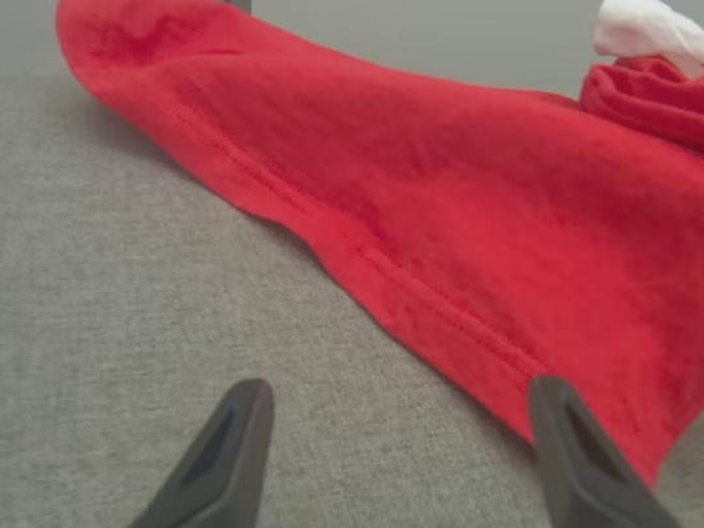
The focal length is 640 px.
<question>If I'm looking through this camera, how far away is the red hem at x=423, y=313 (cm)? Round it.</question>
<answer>17 centimeters</answer>
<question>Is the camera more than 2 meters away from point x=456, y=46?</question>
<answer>no</answer>
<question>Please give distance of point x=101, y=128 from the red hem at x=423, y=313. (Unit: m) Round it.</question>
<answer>0.14 meters</answer>
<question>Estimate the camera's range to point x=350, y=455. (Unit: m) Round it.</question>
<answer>0.14 meters</answer>
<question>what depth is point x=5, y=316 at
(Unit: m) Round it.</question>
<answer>0.16 meters</answer>
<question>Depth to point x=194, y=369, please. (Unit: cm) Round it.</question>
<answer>15 centimeters</answer>
